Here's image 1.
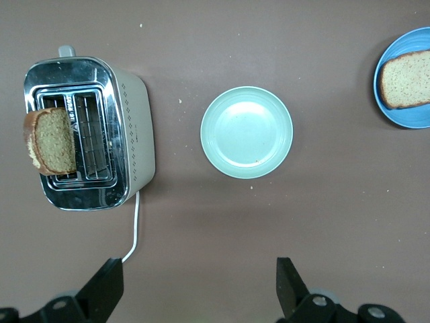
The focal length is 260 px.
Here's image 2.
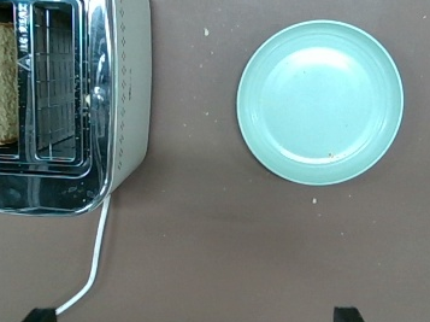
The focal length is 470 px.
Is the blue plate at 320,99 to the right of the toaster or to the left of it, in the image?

Right.

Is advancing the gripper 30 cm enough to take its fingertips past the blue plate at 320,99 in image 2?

No.

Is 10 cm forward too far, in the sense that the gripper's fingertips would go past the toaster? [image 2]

No.

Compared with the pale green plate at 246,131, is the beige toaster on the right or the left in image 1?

Left.

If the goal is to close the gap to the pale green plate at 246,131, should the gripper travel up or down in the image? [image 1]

Up.

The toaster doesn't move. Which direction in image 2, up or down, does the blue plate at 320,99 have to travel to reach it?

Up.

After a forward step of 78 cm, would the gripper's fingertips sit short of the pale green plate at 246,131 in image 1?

No.

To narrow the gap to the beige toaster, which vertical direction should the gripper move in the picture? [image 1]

Up.

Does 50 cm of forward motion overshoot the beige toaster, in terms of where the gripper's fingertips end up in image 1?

Yes.

